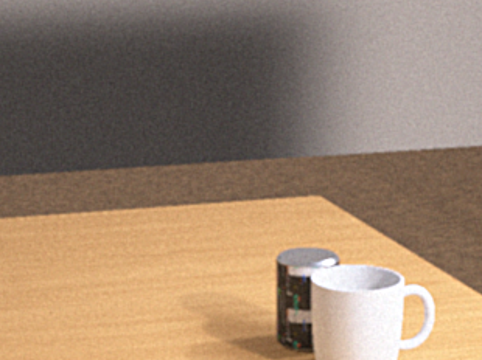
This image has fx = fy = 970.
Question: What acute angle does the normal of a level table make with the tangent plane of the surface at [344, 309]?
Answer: around 1°

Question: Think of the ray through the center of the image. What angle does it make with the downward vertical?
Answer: around 79°

